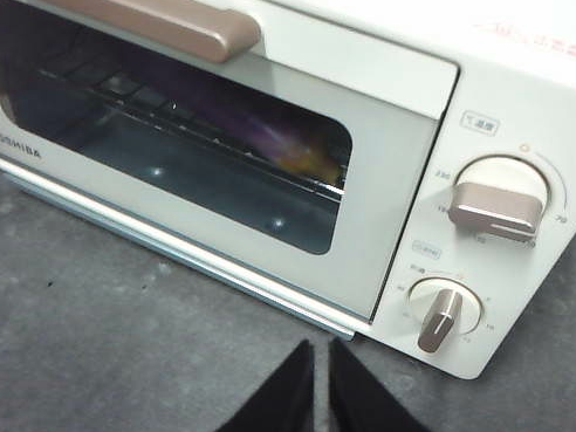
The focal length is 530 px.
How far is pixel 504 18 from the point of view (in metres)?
0.203

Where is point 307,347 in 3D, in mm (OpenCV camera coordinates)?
(4, 29, 117)

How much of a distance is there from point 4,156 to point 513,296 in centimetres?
33.0

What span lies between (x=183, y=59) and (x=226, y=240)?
112mm

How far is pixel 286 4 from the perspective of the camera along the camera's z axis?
203 millimetres

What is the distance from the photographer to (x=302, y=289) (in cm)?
31.2

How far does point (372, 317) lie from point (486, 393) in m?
0.088

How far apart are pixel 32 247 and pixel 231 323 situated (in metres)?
0.145

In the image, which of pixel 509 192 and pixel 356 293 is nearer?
pixel 509 192

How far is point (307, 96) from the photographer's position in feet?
0.734

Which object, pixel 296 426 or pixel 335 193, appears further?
pixel 335 193

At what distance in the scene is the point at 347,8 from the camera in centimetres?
19.6

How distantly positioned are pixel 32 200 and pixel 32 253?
52 millimetres

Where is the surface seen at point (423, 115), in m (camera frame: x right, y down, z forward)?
(0.053, -0.039, 0.204)

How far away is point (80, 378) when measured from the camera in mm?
298

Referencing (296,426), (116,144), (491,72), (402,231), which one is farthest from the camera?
(116,144)

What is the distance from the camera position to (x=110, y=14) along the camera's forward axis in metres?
0.211

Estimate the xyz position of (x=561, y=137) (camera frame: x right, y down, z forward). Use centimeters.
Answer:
(9.6, -2.8, 18.2)

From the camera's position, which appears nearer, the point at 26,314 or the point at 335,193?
the point at 335,193

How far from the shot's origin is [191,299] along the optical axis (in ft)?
1.126

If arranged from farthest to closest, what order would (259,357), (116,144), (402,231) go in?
(116,144) > (259,357) > (402,231)

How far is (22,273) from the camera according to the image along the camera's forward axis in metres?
0.347

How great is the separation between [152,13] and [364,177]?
0.108 metres
